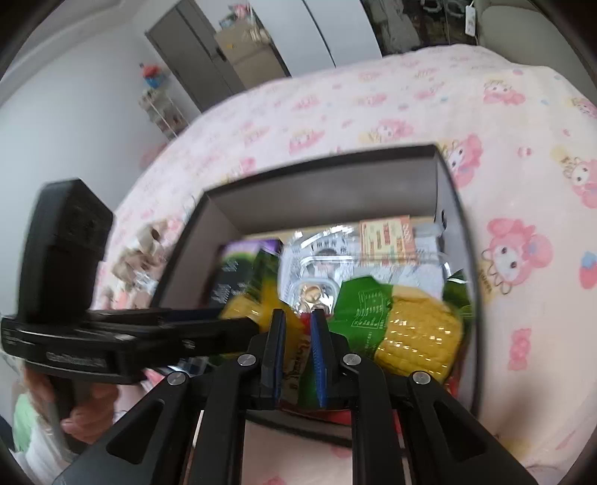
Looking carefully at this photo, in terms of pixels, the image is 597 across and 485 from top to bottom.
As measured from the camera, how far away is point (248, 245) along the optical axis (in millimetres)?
292

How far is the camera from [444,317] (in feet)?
0.354

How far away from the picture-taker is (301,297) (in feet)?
0.711

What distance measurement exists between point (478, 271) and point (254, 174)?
26.4 cm

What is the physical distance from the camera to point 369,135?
0.350 m

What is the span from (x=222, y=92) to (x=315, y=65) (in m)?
1.311

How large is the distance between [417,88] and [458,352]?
56.1 cm

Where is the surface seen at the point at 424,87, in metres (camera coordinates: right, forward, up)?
(0.296, 0.361, 0.387)

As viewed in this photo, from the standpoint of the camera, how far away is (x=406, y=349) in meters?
0.109

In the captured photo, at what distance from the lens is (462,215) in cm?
12.5

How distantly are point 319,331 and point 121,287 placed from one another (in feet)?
1.853

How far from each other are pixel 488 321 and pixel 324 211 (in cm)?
21.8

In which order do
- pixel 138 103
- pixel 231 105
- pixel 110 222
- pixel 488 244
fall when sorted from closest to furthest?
pixel 110 222, pixel 488 244, pixel 231 105, pixel 138 103

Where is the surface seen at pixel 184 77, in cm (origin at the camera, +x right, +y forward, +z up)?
(-134.4, 191.5, 216.0)

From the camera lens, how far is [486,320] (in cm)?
13.7

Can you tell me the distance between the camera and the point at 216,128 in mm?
846

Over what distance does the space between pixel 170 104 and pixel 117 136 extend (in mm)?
716

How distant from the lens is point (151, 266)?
0.405 meters

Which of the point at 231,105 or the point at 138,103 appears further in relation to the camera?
the point at 138,103

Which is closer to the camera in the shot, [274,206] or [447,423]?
[447,423]

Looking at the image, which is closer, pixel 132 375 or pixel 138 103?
pixel 132 375

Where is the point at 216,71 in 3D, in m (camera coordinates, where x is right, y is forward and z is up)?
(-0.880, 1.836, 2.044)

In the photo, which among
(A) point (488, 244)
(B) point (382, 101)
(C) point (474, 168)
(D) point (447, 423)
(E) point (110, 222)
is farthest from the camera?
(B) point (382, 101)
